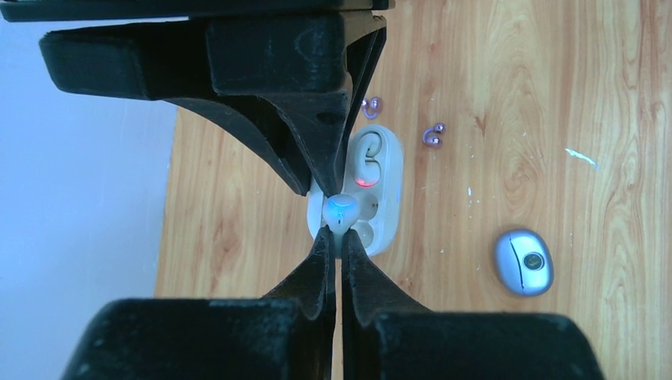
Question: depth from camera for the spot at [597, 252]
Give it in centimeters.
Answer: I'd estimate 31.1 cm.

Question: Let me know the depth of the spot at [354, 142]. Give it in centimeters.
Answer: Estimated at 17.4 cm.

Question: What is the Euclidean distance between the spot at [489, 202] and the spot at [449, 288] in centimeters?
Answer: Somewhere around 10.0 cm.

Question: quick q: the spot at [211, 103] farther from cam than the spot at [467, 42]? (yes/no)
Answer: No.

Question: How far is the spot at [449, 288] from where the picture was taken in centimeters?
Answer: Maybe 36.4 cm.

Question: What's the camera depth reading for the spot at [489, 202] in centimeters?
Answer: That's 35.6 cm.

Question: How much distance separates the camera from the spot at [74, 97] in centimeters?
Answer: 46.5 cm from the camera.

